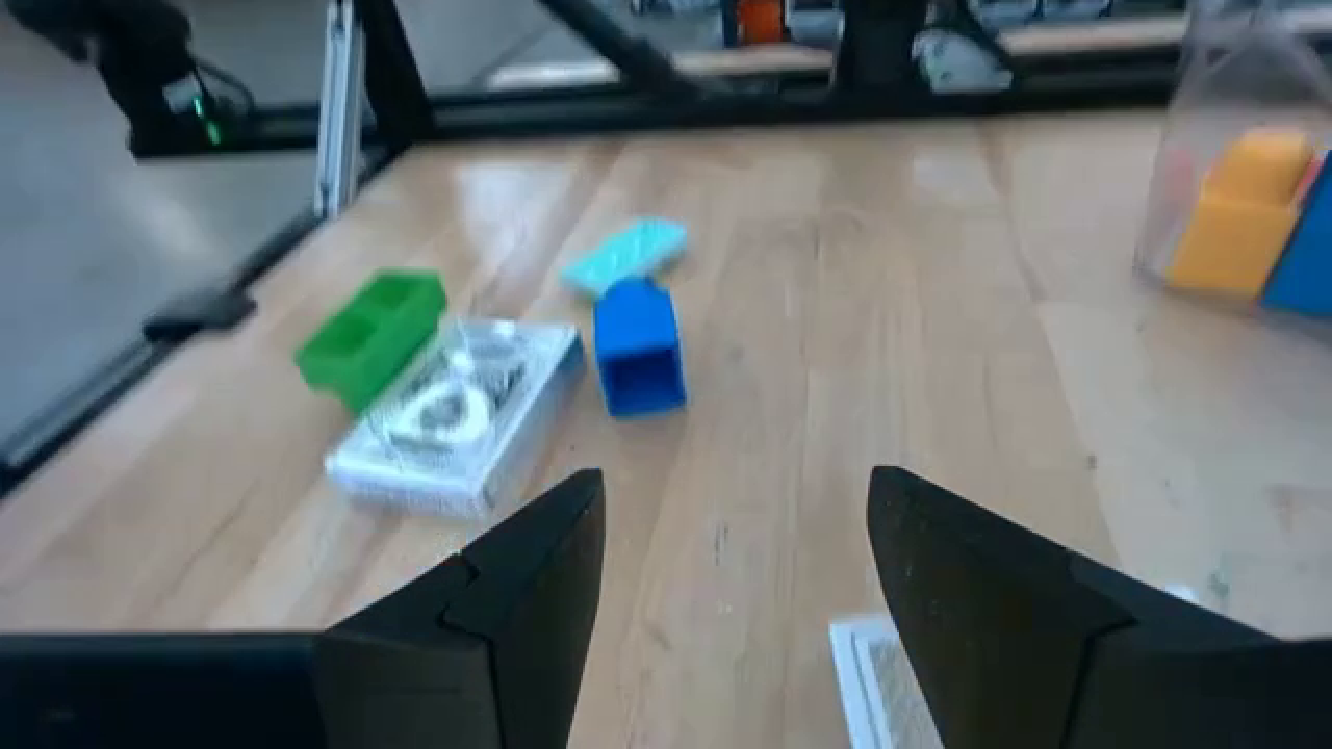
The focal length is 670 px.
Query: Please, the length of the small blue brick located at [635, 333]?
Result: 2.2 in
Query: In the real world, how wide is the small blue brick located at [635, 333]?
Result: 1.2 in
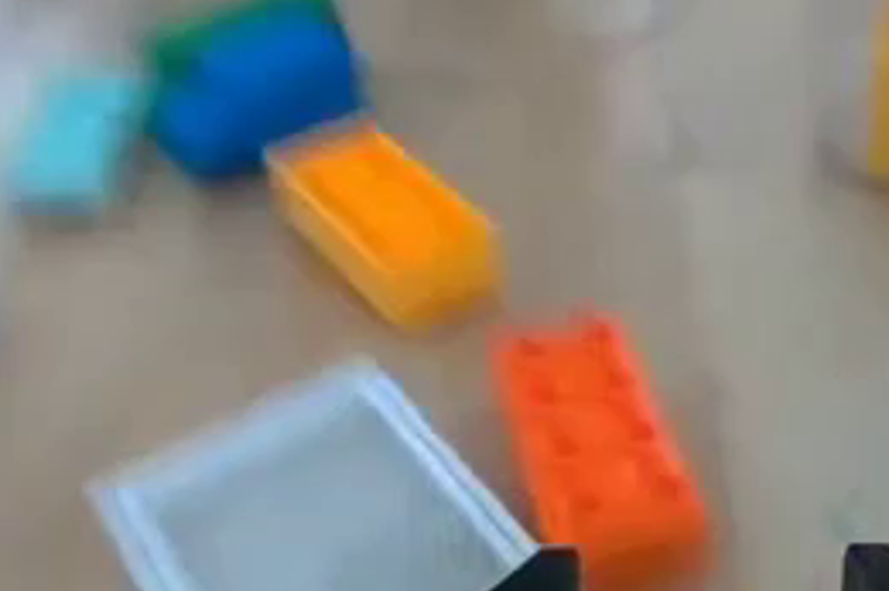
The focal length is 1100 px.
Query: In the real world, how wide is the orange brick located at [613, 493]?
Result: 1.2 in
